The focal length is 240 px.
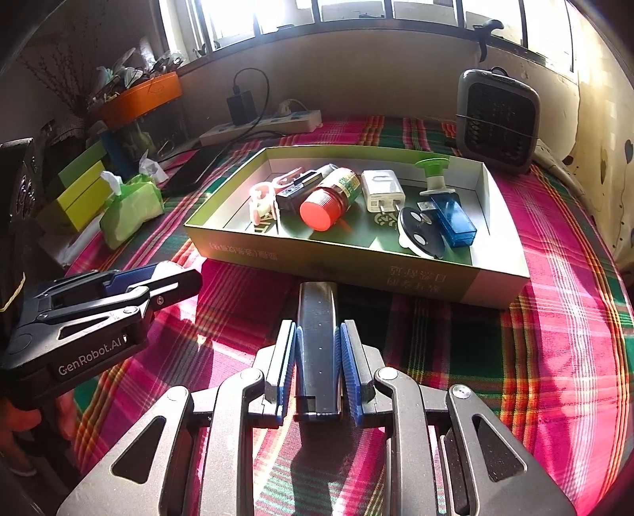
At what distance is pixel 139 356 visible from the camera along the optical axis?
5.46 inches

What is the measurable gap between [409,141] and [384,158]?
0.137 m

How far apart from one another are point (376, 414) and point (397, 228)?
5.88 inches

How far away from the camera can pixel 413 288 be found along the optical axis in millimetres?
137

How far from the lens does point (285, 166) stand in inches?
10.41

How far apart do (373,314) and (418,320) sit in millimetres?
28

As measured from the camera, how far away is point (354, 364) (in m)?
0.082

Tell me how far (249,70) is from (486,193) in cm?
52.0

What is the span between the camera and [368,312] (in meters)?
0.143

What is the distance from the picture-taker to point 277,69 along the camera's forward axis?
0.382 m

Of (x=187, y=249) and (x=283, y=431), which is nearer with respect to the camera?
(x=283, y=431)

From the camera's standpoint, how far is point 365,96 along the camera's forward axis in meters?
0.387

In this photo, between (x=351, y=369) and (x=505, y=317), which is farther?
(x=505, y=317)

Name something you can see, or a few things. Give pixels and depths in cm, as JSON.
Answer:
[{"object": "grey fan", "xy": [497, 119], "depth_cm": 19.3}, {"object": "dark flat bar", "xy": [317, 353], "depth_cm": 10.4}, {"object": "red-capped bottle", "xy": [331, 199], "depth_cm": 17.5}, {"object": "plug adapter", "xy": [382, 191], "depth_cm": 18.6}, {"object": "stopper", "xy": [432, 175], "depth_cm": 18.5}, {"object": "blue case", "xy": [454, 218], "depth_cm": 16.2}]

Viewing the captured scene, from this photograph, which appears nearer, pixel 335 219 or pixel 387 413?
pixel 387 413

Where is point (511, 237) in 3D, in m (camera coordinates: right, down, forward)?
(0.132, -0.019, 0.124)

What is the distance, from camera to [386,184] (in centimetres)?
19.2

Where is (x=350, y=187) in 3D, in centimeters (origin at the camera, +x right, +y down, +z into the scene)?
(2.8, -6.2, 18.6)
